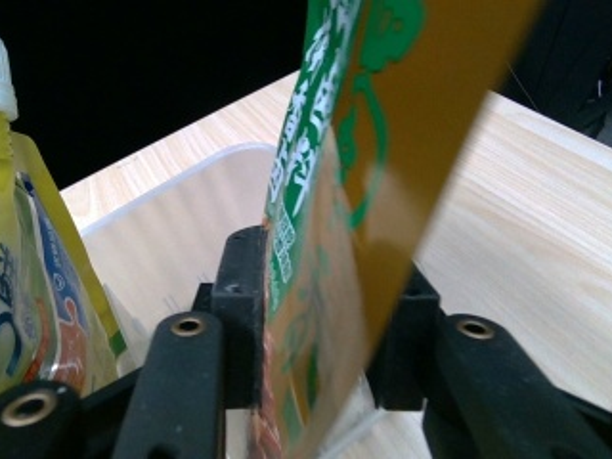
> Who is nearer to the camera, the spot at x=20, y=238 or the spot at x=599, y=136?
spot at x=20, y=238
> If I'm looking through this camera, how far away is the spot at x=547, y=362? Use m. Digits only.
0.231
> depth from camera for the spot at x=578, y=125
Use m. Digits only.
1.218
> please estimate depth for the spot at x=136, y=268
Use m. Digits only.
0.229
